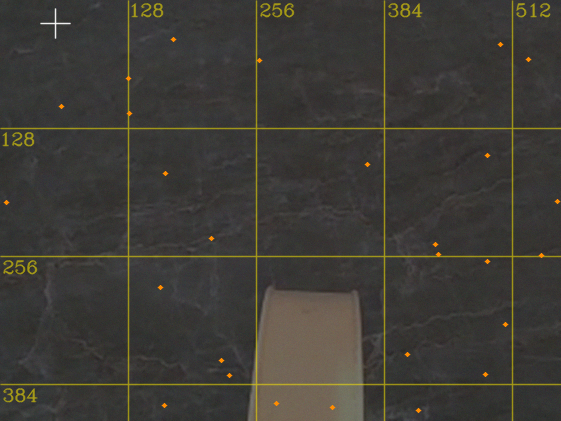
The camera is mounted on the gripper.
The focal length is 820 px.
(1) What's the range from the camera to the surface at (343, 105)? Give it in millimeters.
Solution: 371 mm
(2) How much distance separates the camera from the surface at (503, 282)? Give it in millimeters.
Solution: 317 mm
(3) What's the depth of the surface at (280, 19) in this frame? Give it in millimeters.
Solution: 403 mm
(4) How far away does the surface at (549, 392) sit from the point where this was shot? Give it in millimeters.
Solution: 293 mm
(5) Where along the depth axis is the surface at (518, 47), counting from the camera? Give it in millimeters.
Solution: 376 mm
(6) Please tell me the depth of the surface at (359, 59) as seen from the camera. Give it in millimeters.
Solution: 384 mm
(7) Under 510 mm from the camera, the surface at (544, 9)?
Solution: yes
